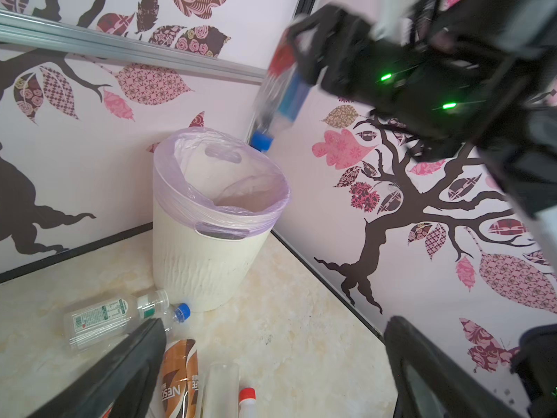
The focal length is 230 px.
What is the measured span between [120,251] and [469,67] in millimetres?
688

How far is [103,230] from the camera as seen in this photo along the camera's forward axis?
0.587 metres

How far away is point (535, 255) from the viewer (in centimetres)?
49.1

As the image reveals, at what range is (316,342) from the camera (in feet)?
1.955

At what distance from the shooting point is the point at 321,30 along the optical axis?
21.3 cm

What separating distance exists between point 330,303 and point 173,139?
1.929 ft

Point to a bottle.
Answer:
(277, 102)

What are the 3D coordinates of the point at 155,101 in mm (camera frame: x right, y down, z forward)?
(-276, -225, 506)

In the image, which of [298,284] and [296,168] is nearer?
[298,284]

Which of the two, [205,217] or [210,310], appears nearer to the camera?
[205,217]

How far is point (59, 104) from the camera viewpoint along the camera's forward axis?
385 millimetres

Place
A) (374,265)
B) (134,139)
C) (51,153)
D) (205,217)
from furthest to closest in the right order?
(374,265)
(134,139)
(51,153)
(205,217)

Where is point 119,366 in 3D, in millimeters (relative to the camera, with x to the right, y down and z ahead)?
(-47, 43, 70)

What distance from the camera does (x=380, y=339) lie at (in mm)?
687

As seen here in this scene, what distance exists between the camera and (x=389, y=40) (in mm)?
210

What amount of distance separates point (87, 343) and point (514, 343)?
88.7 cm

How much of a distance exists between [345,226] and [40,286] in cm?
73.3

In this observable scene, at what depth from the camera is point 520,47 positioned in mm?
155
